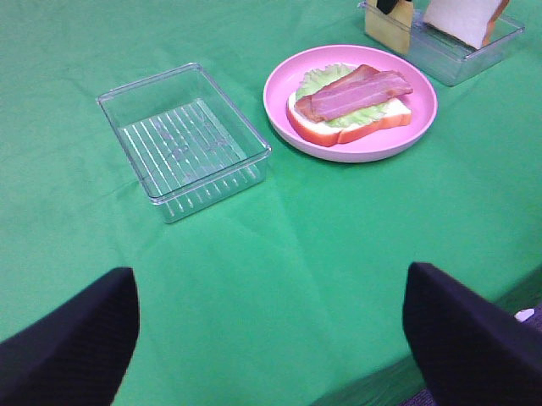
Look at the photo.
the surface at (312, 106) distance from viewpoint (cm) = 50.3
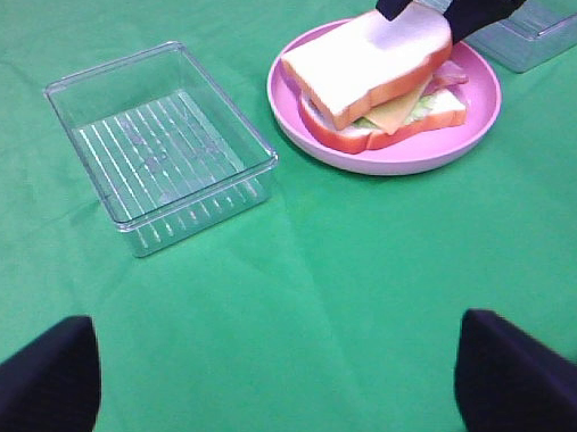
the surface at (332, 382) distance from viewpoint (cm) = 37.1
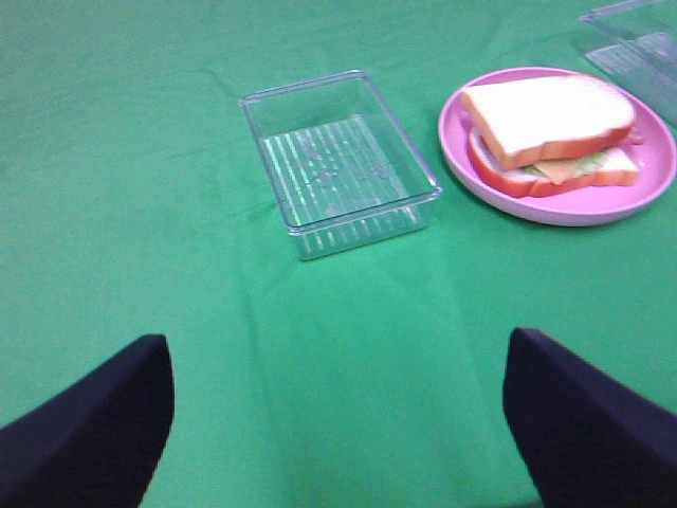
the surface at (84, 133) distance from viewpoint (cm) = 56.7
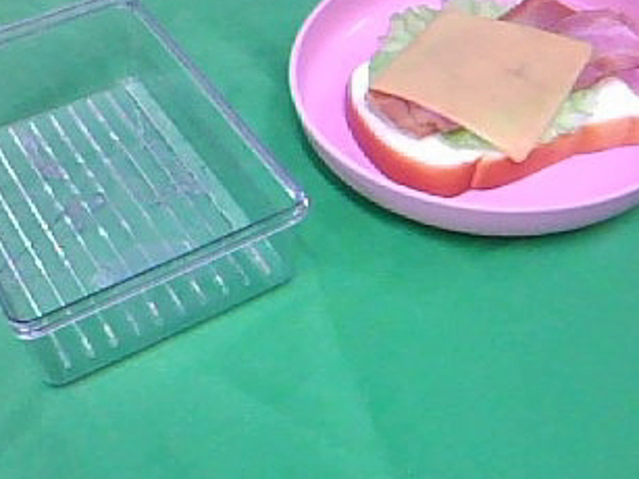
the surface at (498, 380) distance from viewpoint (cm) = 43.0
